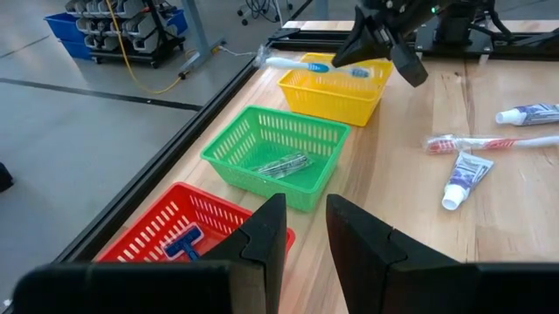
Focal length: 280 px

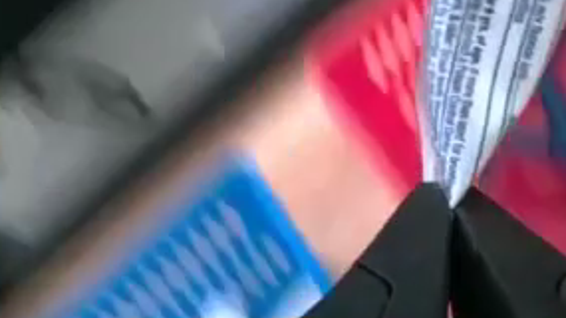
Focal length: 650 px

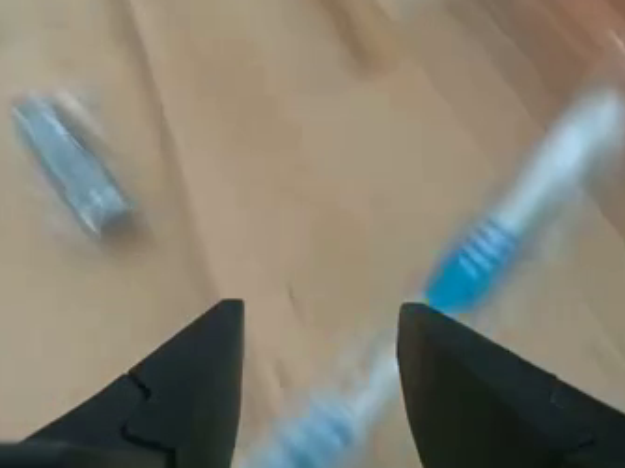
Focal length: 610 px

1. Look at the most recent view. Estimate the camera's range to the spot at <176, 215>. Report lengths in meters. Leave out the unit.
0.20
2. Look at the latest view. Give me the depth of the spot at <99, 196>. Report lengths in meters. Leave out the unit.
0.19
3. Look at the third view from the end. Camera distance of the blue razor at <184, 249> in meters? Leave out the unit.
0.30
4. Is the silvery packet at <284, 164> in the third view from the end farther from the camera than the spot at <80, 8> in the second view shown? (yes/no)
No
